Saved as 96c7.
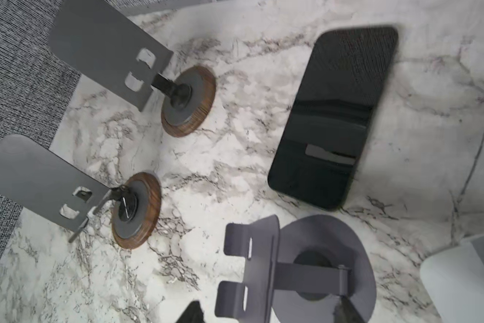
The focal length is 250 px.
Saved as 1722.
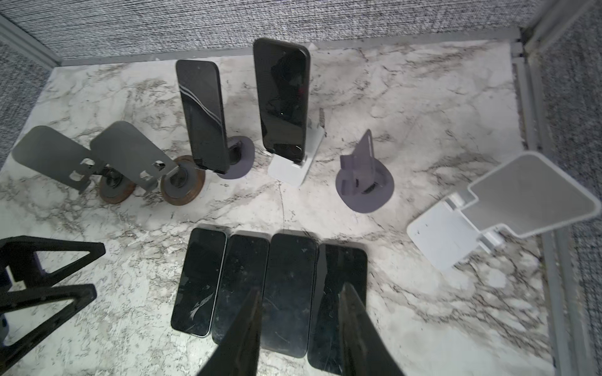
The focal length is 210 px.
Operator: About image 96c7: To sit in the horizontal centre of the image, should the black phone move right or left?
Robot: left
